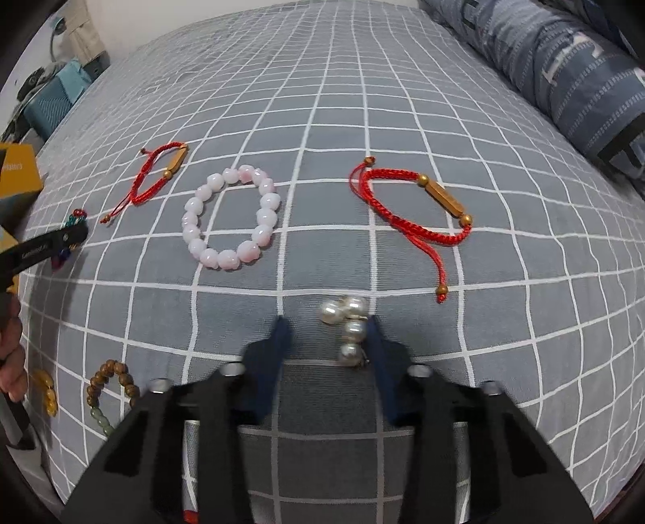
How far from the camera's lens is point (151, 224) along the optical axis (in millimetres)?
144

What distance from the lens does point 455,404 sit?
0.203 feet

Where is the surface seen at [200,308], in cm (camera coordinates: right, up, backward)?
(-6.9, -2.5, -11.8)

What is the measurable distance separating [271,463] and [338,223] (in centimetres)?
13.2

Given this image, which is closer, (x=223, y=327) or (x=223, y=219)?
(x=223, y=327)

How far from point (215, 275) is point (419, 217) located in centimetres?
12.2

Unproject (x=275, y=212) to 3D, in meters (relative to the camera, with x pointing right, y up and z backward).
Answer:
(-0.031, 0.029, -0.138)

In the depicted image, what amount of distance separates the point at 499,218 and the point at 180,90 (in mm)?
469

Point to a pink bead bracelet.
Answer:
(264, 218)

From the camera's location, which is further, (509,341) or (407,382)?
(509,341)

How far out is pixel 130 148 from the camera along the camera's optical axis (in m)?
0.208

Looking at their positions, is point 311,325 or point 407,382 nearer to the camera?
point 407,382

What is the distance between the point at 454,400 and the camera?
0.064 meters

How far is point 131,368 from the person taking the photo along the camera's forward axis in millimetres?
100

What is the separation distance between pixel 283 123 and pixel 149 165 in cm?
13.3

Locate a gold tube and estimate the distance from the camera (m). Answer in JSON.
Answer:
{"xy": [440, 198], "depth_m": 0.142}

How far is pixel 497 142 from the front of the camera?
18.2 centimetres

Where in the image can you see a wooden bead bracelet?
(109,387)

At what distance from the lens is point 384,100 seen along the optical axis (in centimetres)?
21.6

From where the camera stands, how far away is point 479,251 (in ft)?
0.422
